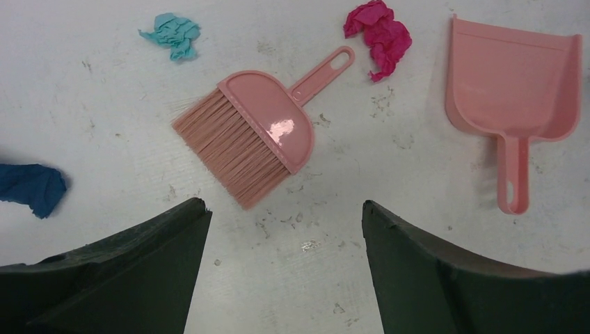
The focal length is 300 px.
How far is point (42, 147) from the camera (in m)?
0.305
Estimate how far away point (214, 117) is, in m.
0.311
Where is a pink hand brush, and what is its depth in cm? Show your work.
Position in the image: (246, 128)
Edges: (209, 169), (350, 48)
Apparent size = √((350 - 209)² + (169 - 48)²) = 186 px
Actual size ≈ 19.5 cm
Depth = focal length · actual size / apparent size = 300 · 19.5 / 186 = 31.5 cm
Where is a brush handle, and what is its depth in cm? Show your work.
Position in the image: (324, 73)
Edges: (293, 99), (351, 49)
Apparent size = √((351 - 293)² + (99 - 49)²) = 77 px
Actual size ≈ 8.0 cm
Depth = focal length · actual size / apparent size = 300 · 8.0 / 77 = 31.2 cm
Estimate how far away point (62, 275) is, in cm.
5.7
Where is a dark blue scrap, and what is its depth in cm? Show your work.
Position in the image: (31, 182)
Edges: (33, 164), (33, 212)
Apparent size = 212 - 164 = 48 px
Actual size ≈ 4.9 cm
Depth = focal length · actual size / apparent size = 300 · 4.9 / 48 = 30.6 cm
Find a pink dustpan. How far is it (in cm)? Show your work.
Position in the image: (515, 67)
Edges: (446, 111), (577, 122)
Apparent size = √((577 - 446)² + (122 - 111)²) = 131 px
Actual size ≈ 13.5 cm
Depth = focal length · actual size / apparent size = 300 · 13.5 / 131 = 30.9 cm
